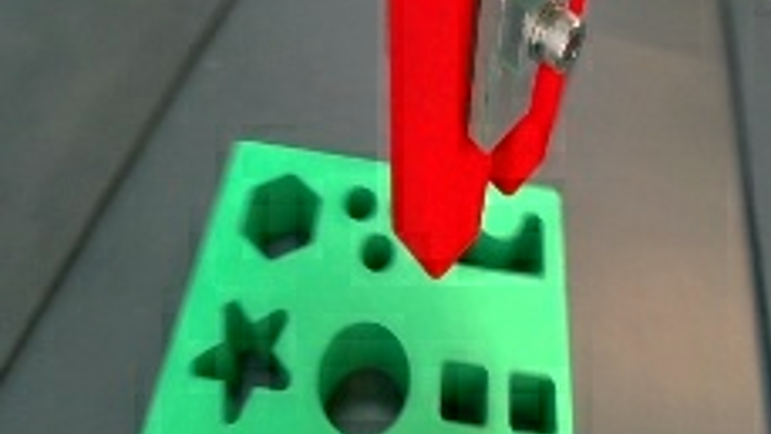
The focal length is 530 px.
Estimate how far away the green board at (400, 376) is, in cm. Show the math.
Real size ~ 23.1 cm
Edges: (163, 376), (570, 376)
Size in pixels = 570 - 163 = 407 px
Distance = focal length * real size / size in pixels = 530 * 23.1 / 407 = 30.1 cm
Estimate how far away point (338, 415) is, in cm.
33.4
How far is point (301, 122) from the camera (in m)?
0.454
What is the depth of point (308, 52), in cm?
49.6
